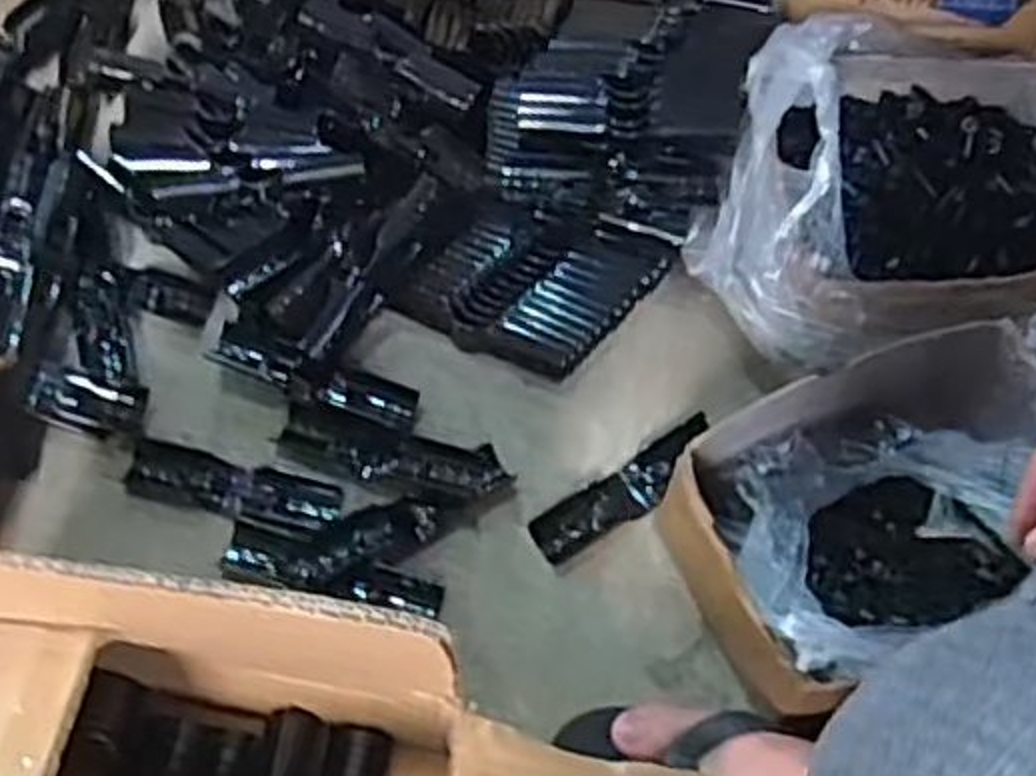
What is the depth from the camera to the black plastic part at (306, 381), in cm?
70.7
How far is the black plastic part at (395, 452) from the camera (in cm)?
69.1
